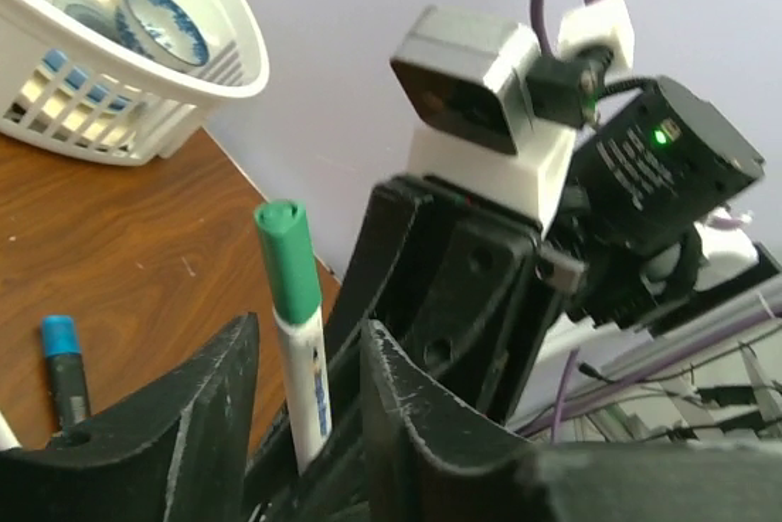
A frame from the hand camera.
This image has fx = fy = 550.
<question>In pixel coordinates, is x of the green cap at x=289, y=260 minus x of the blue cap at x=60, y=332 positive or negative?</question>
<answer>Positive</answer>
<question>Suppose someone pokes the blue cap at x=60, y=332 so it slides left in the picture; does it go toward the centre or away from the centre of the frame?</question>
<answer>Away from the centre</answer>
